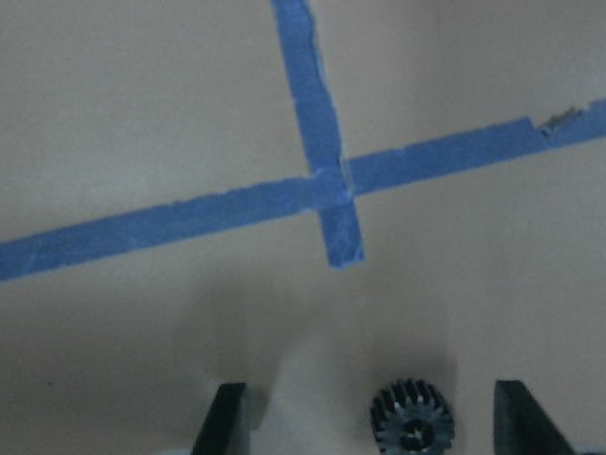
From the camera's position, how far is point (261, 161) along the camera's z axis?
0.465 feet

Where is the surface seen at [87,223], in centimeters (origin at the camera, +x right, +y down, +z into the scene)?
(-5.4, -0.1, 14.3)

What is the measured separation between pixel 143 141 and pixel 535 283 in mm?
112

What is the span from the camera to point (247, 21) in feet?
0.439

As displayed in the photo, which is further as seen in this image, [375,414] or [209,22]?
[375,414]

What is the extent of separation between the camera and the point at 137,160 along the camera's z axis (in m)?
0.140

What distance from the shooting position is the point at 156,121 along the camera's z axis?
13.8cm

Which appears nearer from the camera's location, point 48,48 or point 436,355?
point 48,48

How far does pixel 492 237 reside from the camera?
0.491 ft

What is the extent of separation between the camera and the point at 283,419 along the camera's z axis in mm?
159

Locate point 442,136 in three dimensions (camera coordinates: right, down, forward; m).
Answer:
(0.036, -0.024, 0.143)

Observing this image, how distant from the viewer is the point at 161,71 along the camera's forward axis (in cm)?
13.5

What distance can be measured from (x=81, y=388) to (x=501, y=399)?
0.111 metres

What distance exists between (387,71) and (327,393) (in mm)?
89

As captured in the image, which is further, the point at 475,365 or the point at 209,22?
the point at 475,365

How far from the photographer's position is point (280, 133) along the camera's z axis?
140 mm

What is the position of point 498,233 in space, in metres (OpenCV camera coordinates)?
(0.053, 0.002, 0.150)

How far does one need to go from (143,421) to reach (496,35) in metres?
0.139

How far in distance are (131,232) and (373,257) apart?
63 mm

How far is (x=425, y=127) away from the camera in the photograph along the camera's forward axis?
14.2cm

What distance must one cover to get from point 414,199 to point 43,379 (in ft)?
0.358
